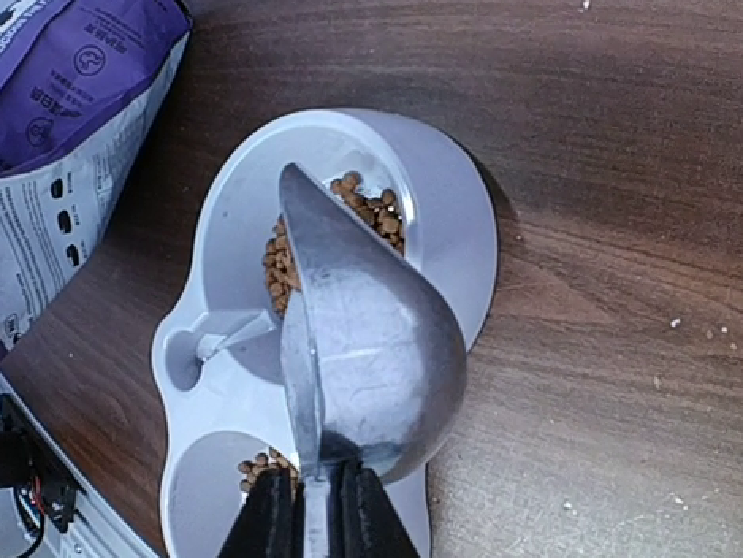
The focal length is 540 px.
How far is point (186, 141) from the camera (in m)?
0.395
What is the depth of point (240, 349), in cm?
26.5
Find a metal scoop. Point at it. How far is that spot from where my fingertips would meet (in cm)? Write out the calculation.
Where the fingertips would meet: at (317, 490), depth ≈ 9.2 cm
Metal scoop: at (373, 355), depth ≈ 9.5 cm
Forward = object depth - fingertip depth = 9.5 - 9.2 = 0.3 cm
Right of the fingertips ≈ 1.0 cm
Down from the fingertips ≈ -2.7 cm
Total distance = √(forward² + right² + down²) = √(0.3² + 1.0² + (-2.7)²) = 2.9 cm
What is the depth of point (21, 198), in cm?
28.1
